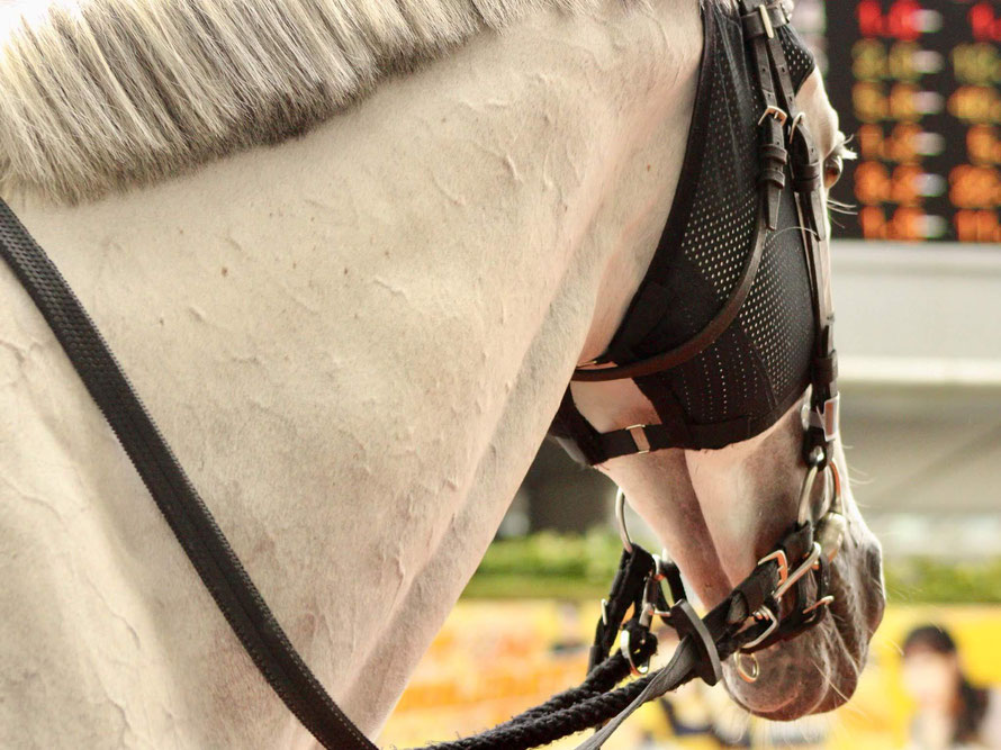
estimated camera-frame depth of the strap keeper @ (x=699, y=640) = 1.22 m
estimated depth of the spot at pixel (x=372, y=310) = 1.01 m
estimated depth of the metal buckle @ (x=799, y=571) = 1.31 m
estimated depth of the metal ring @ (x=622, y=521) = 1.39 m
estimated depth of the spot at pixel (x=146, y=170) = 1.00 m
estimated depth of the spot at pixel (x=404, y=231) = 1.03 m
